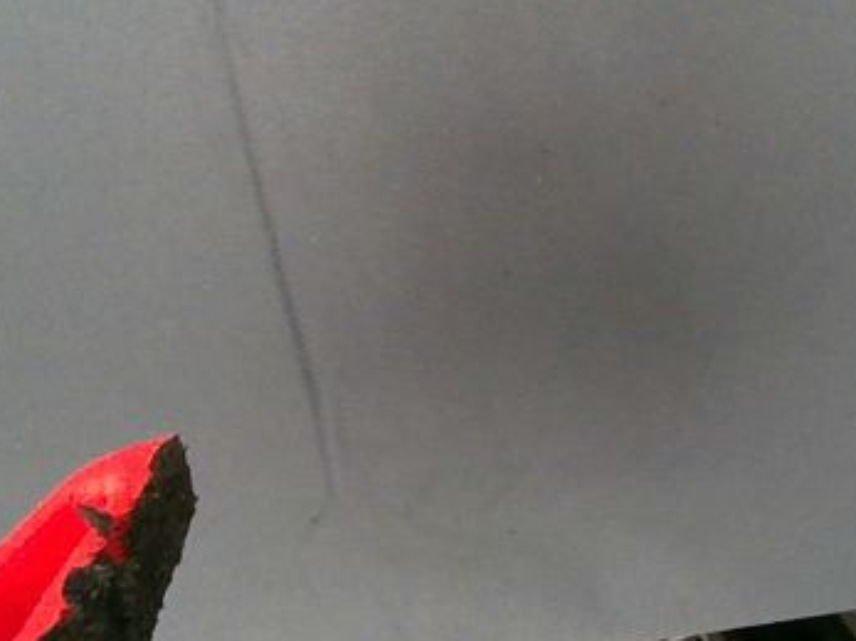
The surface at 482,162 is 0 millimetres above the tabletop.
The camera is 253 millimetres above the tabletop.
